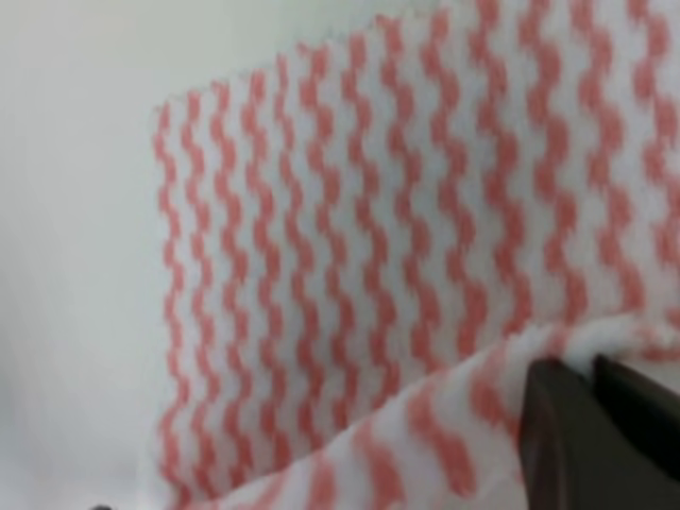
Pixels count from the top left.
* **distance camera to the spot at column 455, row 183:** 19.7 centimetres.
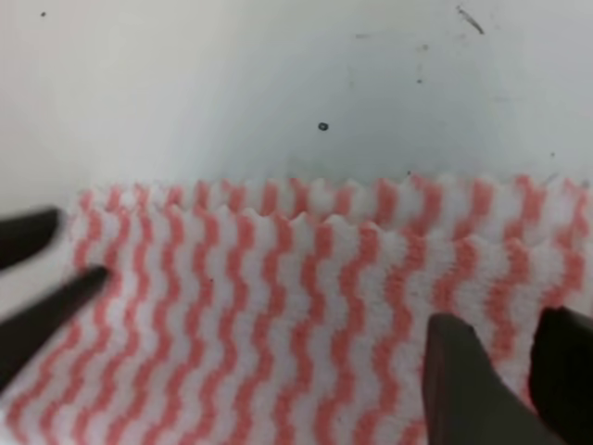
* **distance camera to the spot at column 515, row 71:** 17.7 centimetres.
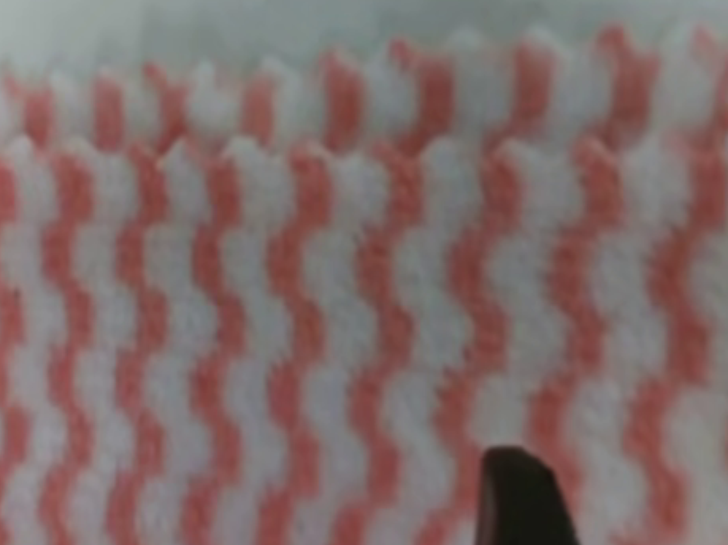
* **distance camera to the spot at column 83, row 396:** 16.8 centimetres.
